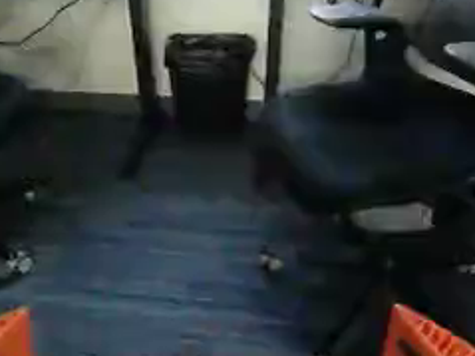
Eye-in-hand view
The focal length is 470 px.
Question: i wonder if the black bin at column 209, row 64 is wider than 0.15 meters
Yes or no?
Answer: Yes.

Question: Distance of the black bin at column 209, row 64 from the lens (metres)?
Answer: About 1.90 meters.

